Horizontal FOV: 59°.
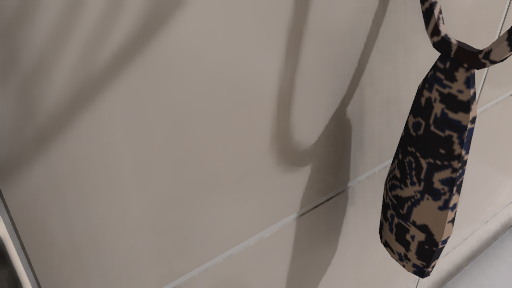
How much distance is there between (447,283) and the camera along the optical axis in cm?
54.4

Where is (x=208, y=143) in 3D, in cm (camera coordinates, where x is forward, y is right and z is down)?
(19.5, -2.1, 0.0)

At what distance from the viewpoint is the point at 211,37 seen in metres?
0.171

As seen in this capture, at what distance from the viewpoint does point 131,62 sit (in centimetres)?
15.5

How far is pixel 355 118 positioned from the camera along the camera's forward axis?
25.9 cm

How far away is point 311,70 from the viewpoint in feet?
0.707

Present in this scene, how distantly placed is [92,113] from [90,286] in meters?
0.081

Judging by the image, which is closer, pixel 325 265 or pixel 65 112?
pixel 65 112

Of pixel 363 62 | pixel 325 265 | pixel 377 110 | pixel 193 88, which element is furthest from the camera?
pixel 325 265

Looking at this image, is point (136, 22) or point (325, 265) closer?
point (136, 22)

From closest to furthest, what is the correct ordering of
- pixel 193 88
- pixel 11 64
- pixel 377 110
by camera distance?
pixel 11 64
pixel 193 88
pixel 377 110

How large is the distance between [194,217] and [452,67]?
0.139 m

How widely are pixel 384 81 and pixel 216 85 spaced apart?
0.392ft

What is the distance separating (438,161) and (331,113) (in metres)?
0.059

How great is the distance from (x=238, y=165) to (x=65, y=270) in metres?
0.086

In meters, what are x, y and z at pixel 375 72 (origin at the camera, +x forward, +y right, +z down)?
(0.250, 0.067, -0.040)

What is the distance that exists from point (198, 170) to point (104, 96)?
5.9cm

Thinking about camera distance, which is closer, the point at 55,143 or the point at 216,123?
the point at 55,143

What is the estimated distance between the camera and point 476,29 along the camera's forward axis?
301 millimetres

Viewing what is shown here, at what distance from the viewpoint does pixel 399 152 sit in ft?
0.833

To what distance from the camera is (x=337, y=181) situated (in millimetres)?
279

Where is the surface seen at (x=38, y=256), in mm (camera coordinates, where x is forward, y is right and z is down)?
(168, -81, 42)

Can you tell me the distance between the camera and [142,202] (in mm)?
187
